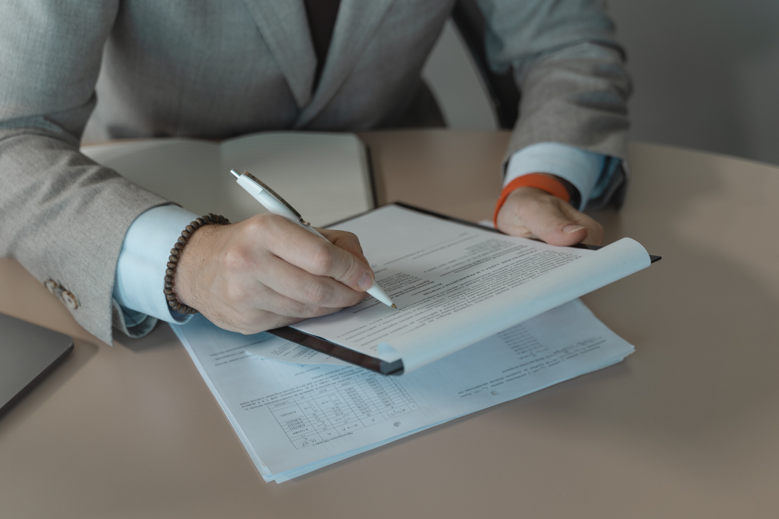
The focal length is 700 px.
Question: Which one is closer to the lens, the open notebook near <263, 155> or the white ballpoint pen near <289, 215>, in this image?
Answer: The white ballpoint pen sits closer.

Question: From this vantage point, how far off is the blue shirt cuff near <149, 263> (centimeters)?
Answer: Depth: 52.2 cm.

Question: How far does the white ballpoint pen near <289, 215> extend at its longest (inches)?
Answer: 5.6 in, roughly.

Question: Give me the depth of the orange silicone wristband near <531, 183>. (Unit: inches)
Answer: The camera is 26.7 in from the orange silicone wristband near <531, 183>.

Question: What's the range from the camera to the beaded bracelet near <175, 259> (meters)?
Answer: Looks like 0.512 m.

